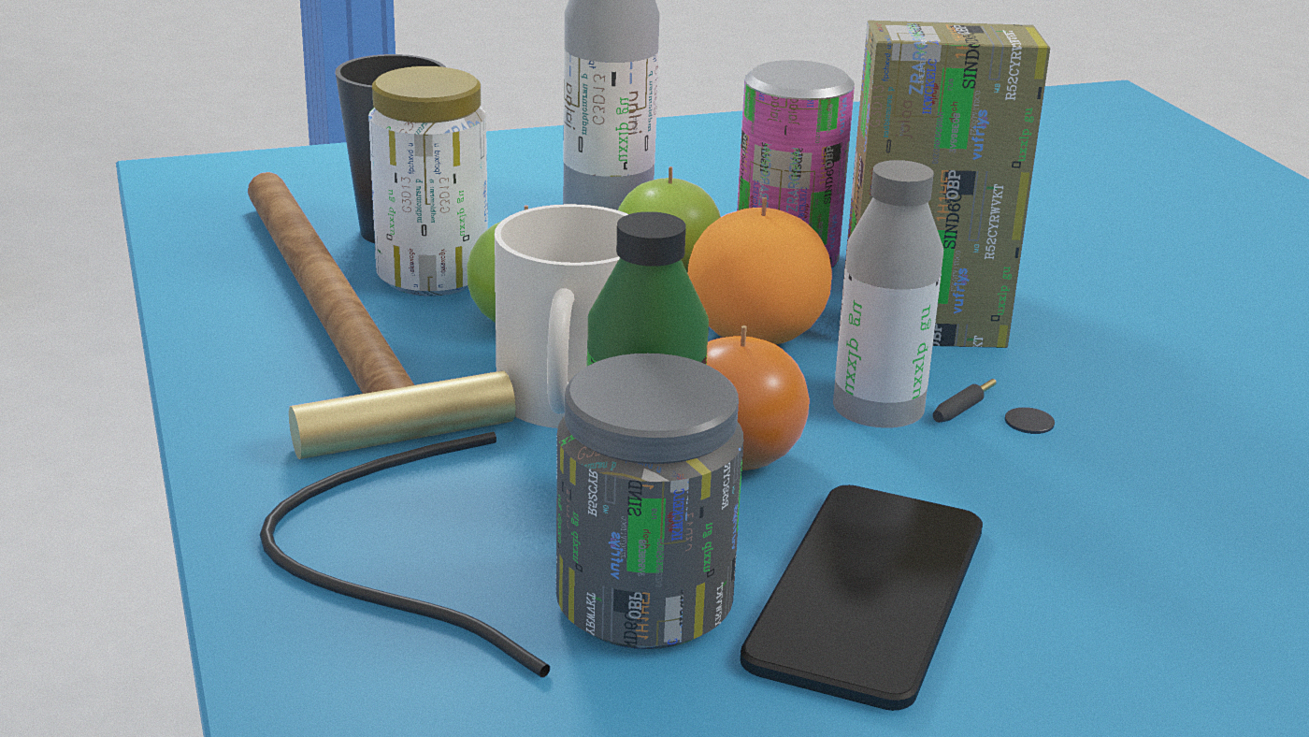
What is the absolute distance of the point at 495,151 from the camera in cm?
123.4

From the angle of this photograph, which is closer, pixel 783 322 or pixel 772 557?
pixel 772 557

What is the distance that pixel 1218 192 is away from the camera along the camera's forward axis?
1208 mm

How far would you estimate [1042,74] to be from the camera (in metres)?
0.899

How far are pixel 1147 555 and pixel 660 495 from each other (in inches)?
10.13

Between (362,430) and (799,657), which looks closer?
(799,657)

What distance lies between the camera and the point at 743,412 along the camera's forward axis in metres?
0.805

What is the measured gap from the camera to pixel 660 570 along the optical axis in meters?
0.685

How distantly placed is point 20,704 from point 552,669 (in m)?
1.467

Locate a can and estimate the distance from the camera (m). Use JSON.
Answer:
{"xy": [798, 144], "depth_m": 1.004}

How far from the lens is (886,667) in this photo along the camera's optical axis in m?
0.691

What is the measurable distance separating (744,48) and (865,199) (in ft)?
11.577

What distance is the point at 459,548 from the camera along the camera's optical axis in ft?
2.535

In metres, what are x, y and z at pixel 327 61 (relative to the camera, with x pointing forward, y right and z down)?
(2.686, -0.517, -0.486)

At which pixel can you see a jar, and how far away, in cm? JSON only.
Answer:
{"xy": [648, 499], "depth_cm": 66.9}

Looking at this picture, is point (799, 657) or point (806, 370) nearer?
point (799, 657)

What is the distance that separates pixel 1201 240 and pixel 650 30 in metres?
0.393

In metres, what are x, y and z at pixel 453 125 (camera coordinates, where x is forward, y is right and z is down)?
(0.965, -0.114, -0.138)

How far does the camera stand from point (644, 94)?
1071mm
